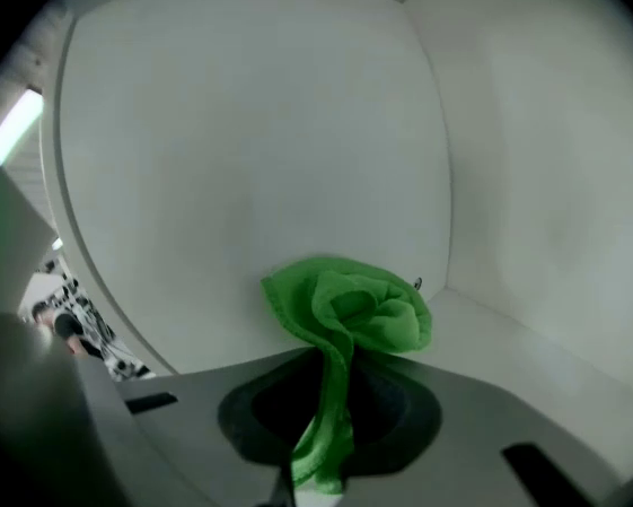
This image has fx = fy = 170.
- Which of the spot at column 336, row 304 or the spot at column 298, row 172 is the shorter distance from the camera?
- the spot at column 298, row 172
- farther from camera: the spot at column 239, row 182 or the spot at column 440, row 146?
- the spot at column 440, row 146
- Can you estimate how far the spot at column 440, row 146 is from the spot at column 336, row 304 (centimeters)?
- 15.3 cm
